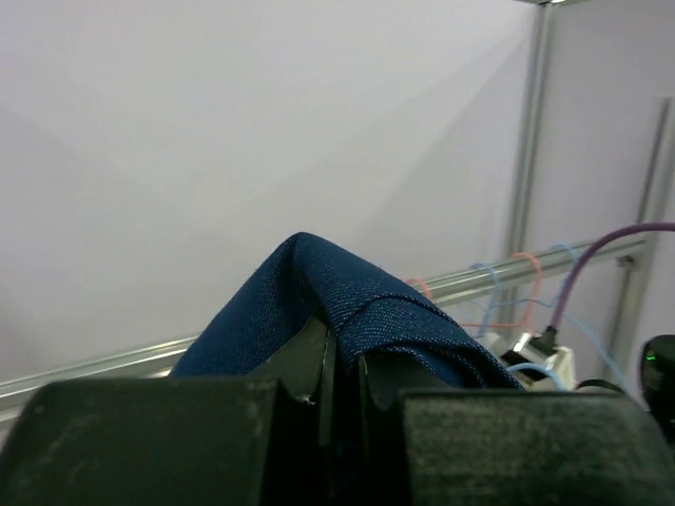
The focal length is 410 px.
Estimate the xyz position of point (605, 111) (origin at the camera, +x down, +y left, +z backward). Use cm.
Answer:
(-28.0, -51.6, -80.0)

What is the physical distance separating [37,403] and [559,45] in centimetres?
101.0

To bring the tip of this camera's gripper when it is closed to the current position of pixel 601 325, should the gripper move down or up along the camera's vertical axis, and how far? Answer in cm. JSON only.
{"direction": "down", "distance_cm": 13.4}

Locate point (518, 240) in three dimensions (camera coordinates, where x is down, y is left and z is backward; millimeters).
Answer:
(-31, -421, -986)

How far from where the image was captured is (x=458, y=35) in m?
0.750

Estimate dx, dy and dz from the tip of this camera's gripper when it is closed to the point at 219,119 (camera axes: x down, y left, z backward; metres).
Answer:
(-0.219, 0.184, -0.462)

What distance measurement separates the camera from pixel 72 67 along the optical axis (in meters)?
0.513

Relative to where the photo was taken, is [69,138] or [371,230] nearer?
[69,138]

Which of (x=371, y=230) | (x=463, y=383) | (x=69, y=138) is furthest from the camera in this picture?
(x=371, y=230)

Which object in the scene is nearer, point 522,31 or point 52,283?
point 52,283

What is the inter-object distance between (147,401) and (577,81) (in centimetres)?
99.0

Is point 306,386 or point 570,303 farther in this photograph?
point 570,303

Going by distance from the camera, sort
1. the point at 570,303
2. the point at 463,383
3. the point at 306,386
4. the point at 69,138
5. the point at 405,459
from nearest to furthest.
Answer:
the point at 405,459
the point at 306,386
the point at 463,383
the point at 69,138
the point at 570,303

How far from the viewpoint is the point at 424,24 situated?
715 millimetres

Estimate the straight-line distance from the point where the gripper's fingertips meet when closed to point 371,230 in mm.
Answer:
652

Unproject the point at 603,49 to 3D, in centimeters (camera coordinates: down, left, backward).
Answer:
(-39.0, -49.6, -77.5)

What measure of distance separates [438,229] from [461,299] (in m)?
0.374

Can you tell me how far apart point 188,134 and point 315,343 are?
579mm

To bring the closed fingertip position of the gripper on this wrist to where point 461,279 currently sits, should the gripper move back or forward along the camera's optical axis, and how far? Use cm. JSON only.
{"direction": "forward", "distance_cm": 37.0}

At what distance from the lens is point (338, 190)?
2.414 feet

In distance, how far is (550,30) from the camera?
0.824 metres

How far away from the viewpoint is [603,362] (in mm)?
809

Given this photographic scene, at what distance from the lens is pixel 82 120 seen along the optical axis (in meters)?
0.534

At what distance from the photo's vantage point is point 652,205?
0.768 m

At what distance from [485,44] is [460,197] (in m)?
0.297

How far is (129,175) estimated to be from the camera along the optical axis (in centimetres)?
57.7

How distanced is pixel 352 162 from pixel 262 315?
0.630 metres
